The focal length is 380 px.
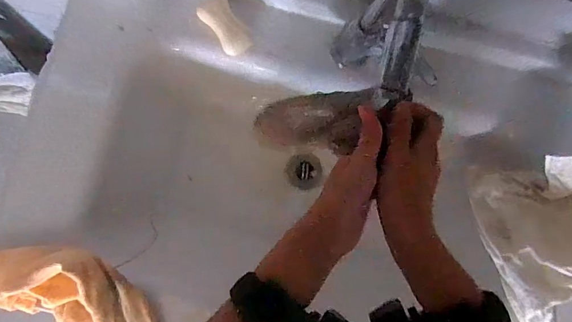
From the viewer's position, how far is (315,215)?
32.3cm

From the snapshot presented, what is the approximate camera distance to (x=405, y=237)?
33.1 centimetres

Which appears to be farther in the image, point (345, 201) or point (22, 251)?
point (22, 251)

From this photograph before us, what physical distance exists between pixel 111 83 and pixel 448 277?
496 millimetres

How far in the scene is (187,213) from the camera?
0.622m

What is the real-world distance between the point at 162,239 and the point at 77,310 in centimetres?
16.5

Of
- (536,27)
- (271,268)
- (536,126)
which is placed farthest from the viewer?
(536,126)

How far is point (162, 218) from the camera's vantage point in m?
0.610

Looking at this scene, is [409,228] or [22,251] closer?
[409,228]

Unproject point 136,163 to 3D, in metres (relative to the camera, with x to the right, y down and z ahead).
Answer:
(-0.237, 0.004, 0.590)

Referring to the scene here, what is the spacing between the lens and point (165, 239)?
2.006 ft

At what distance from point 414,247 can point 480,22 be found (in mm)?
359

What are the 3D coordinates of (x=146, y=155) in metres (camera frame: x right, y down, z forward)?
(-0.223, -0.008, 0.595)

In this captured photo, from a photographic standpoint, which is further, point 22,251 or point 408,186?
point 22,251

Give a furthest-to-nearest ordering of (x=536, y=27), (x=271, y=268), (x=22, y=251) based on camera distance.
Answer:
(x=536, y=27)
(x=22, y=251)
(x=271, y=268)

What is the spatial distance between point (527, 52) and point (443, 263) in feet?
1.239

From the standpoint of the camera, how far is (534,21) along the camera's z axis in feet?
1.710

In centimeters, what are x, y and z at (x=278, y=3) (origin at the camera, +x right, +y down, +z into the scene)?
(-1.2, -21.9, 52.9)

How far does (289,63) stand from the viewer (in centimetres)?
56.3

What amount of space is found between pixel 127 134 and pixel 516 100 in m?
0.576

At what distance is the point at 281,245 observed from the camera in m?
0.318

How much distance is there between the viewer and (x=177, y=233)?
61.8 cm

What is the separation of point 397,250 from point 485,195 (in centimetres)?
29.2
